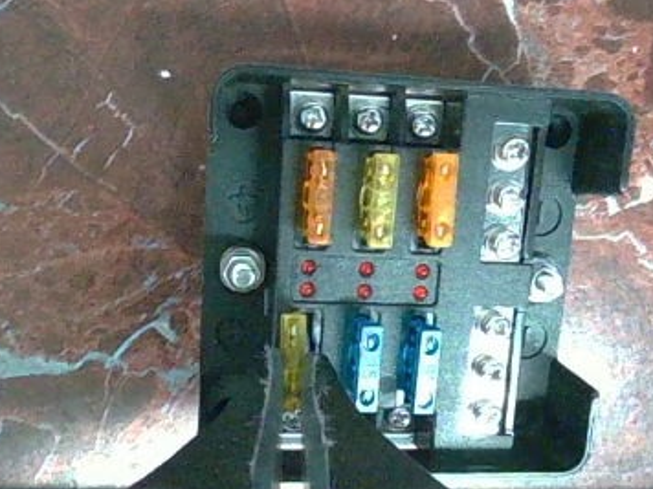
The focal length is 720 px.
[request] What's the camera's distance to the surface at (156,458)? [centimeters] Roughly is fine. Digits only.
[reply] 18
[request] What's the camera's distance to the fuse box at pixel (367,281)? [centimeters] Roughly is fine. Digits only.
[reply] 15
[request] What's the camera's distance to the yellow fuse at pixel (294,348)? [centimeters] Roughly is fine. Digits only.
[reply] 15
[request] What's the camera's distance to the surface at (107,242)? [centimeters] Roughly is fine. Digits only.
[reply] 17
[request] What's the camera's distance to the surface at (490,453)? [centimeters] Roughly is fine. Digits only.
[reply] 17
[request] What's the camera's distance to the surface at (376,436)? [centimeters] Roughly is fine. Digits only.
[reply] 10
